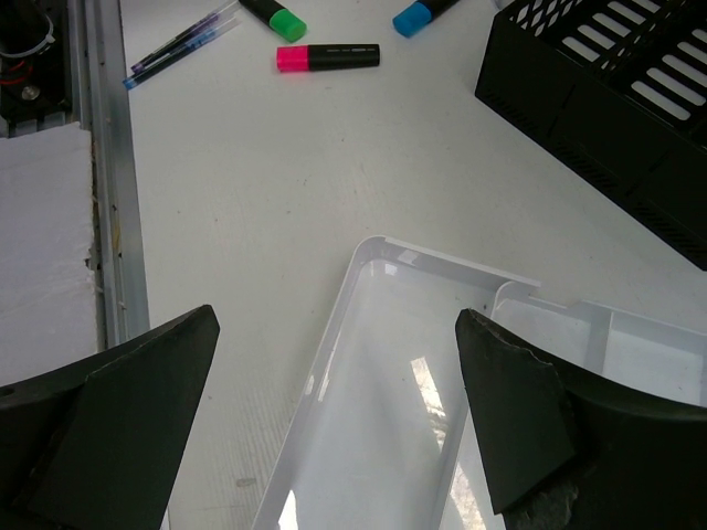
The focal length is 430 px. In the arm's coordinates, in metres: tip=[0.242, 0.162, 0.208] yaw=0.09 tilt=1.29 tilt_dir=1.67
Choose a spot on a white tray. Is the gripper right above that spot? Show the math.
White tray: at (371, 458)
Spot straight below the gripper: (355, 393)
Error right in the picture ≈ 0.011 m
Error up in the picture ≈ -0.044 m
Picture right, in the arm's axes = (cos(yaw), sin(yaw)) = (cos(0.09), sin(0.09)) = (0.996, 0.090)
Picture up, in the arm's axes = (-sin(yaw), cos(yaw)) = (-0.090, 0.996)
Move = error right * picture right + error up * picture up = 0.011 * (0.996, 0.090) + (-0.044) * (-0.090, 0.996) = (0.015, -0.043) m
New position = tip + move = (0.242, 0.162) + (0.015, -0.043) = (0.257, 0.119) m
Length of the move = sqrt(0.015^2 + (-0.043)^2) = 0.046 m
Lined up (within 0.02 m)? 0.046 >= 0.02, so no
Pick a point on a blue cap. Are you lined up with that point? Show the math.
Blue cap: at (415, 22)
Spot straight below the gripper: (355, 393)
Error right in the picture ≈ 0.060 m
Error up in the picture ≈ 0.367 m
Picture right, in the arm's axes = (cos(yaw), sin(yaw)) = (cos(0.09), sin(0.09)) = (0.996, 0.090)
Picture up, in the arm's axes = (-sin(yaw), cos(yaw)) = (-0.090, 0.996)
Move = error right * picture right + error up * picture up = 0.060 * (0.996, 0.090) + 0.367 * (-0.090, 0.996) = (0.027, 0.371) m
New position = tip + move = (0.242, 0.162) + (0.027, 0.371) = (0.269, 0.533) m
Length of the move = sqrt(0.027^2 + 0.371^2) = 0.372 m
Lined up (within 0.02 m)? 0.372 >= 0.02, so no
